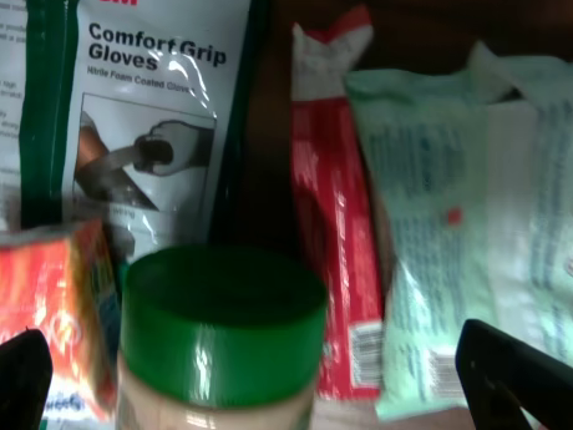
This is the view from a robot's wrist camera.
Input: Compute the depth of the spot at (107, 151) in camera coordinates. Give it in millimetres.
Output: roughly 147 millimetres
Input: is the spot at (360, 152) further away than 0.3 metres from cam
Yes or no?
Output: no
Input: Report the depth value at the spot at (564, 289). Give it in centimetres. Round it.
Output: roughly 14 centimetres
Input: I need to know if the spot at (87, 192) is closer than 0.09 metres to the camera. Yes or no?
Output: no
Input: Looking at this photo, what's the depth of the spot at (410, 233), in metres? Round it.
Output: roughly 0.13 metres
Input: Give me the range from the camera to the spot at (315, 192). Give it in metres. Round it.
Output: roughly 0.14 metres
